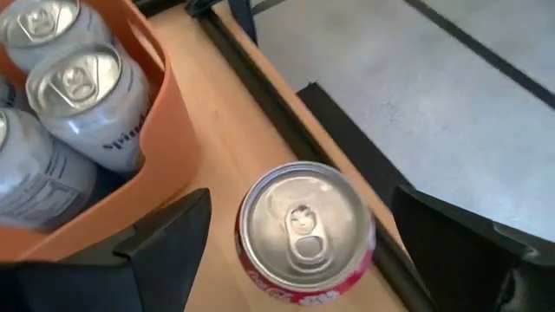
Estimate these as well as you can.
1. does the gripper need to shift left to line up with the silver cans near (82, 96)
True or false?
true
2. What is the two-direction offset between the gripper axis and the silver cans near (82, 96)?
left 0.121 metres, up 0.032 metres
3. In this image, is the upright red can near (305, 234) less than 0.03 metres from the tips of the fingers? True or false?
true
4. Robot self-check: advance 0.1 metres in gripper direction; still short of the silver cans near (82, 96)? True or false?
false
